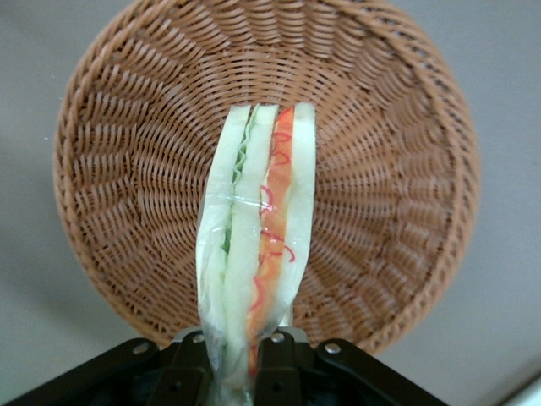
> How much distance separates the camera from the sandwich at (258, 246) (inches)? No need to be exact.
Approx. 6 inches.
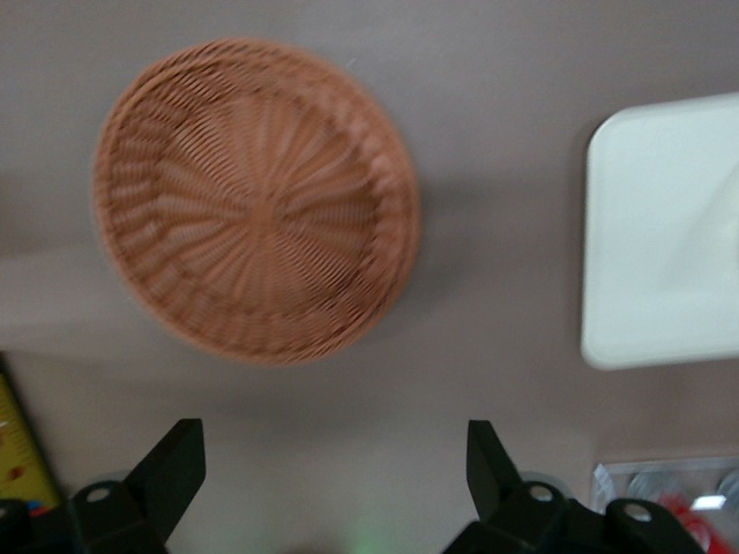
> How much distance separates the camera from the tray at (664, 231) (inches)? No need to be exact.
Approx. 17 inches.
